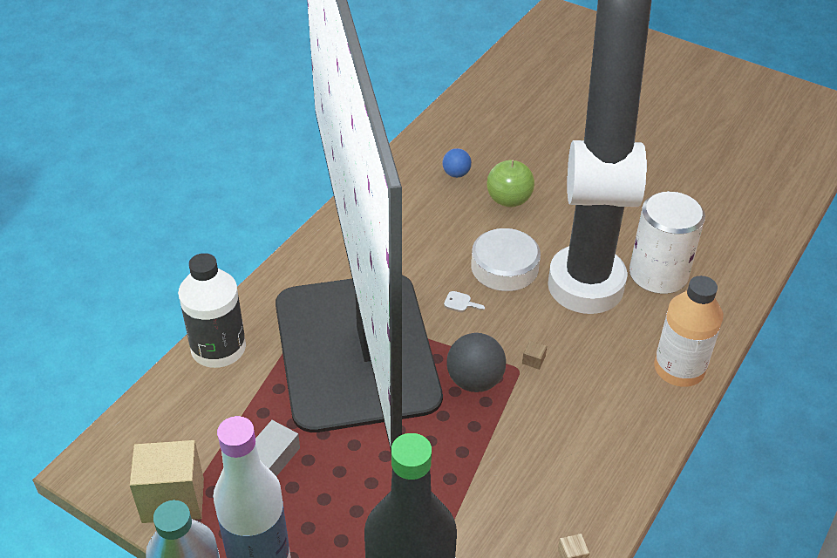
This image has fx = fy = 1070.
1. Can you tell me which is farther away, point (648, 204) or the box @ (166, 477)?
point (648, 204)
2. Can you tell me which is farther away, the bottle @ (689, 334) or point (223, 265)?
point (223, 265)
3. Can you tell me which is farther away, point (496, 171) or point (118, 454)?
point (496, 171)
4. Can you tell me which is farther away, point (604, 234) or point (703, 498)?
point (703, 498)
5. From this vantage point, how far off is point (663, 211)? In feet, please. Leave out the unit.
4.2
6. Does the gap between the lens and the can @ (505, 259) exceed 6 feet?
No
